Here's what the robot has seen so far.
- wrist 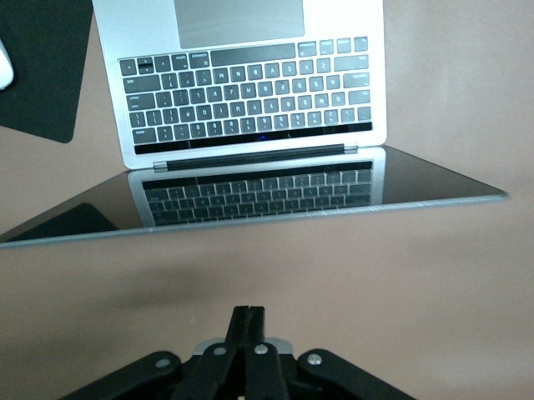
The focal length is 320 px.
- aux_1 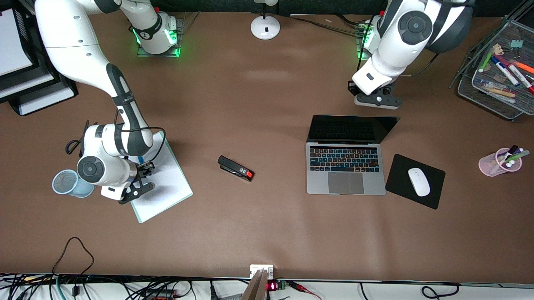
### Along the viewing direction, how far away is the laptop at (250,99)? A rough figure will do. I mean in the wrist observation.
36 cm

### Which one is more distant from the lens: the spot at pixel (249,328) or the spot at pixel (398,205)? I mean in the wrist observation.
The spot at pixel (398,205)

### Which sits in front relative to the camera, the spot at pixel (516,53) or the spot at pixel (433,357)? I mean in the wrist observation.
The spot at pixel (516,53)

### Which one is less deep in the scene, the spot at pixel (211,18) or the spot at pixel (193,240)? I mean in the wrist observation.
The spot at pixel (211,18)

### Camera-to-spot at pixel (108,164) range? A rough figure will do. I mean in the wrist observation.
38 cm

